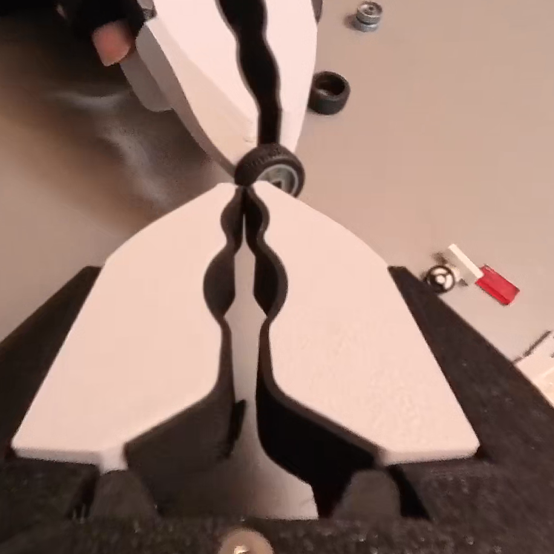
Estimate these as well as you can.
Find the distance between the bare tyre at (x=330, y=93) and the camera. Reply in plain English.
It's about 0.234 m away.
I need to know which of the spot at pixel (x=81, y=189) and the spot at pixel (x=395, y=393) is farther from the camera. Reply in plain English.
The spot at pixel (x=81, y=189) is further.
Give me the depth of the spot at pixel (x=425, y=107). Reply in plain English.
Looks like 0.242 m.
Please report the distance between the lens and the spot at pixel (x=121, y=405). Reply in plain English.
The camera is 0.071 m from the spot at pixel (x=121, y=405).
Order the spot at pixel (x=401, y=426) and the spot at pixel (x=10, y=122) by distance to the camera: which is closest? Reply in plain English.
Closer: the spot at pixel (x=401, y=426)
